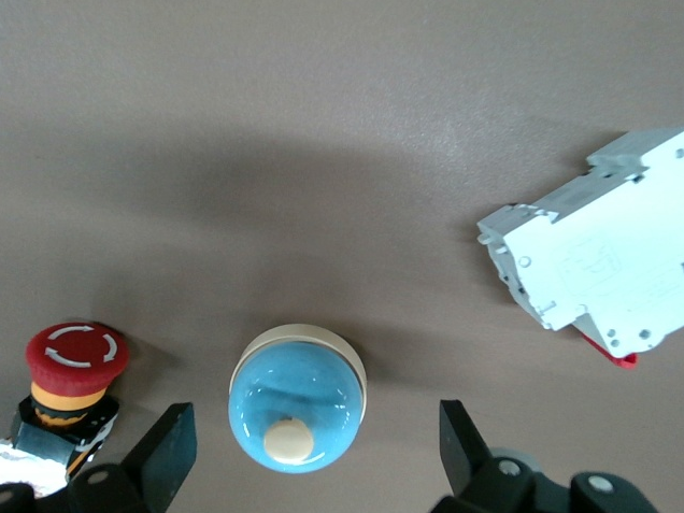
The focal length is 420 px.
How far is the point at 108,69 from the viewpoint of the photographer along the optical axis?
0.17 metres

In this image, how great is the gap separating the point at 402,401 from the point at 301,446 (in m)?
0.06

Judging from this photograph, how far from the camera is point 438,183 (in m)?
0.18

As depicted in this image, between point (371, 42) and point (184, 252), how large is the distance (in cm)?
11.9

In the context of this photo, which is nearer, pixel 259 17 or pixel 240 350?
pixel 259 17

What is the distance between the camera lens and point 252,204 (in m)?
0.18

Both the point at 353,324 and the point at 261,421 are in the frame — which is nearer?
the point at 261,421

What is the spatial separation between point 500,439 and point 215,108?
0.662ft

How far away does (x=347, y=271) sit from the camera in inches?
7.32

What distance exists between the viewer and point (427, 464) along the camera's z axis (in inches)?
8.15

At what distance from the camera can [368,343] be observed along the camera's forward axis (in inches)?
7.63

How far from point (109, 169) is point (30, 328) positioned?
0.09 m

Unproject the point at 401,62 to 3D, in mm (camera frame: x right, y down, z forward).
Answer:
(24, -77, 165)

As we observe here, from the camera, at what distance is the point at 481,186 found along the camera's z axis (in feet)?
0.57

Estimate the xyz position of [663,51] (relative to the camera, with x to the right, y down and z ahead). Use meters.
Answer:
(0.125, -0.080, 0.161)

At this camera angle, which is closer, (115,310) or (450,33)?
(450,33)

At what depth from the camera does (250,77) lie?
0.17 meters

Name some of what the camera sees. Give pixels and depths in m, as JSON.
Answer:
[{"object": "white breaker", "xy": [599, 261], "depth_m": 0.147}, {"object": "red stop button", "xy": [71, 369], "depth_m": 0.167}]
